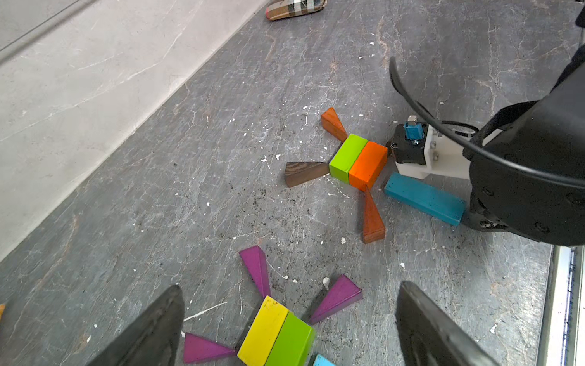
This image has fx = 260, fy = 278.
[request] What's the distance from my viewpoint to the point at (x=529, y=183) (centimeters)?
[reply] 13.0cm
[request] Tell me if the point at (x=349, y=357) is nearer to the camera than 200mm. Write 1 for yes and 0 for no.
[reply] 0
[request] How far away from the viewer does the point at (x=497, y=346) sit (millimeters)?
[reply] 262mm
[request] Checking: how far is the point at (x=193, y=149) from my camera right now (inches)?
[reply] 19.3in
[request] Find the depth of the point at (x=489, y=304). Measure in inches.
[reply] 10.9in
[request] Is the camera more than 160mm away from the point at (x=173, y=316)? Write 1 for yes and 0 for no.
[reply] 0
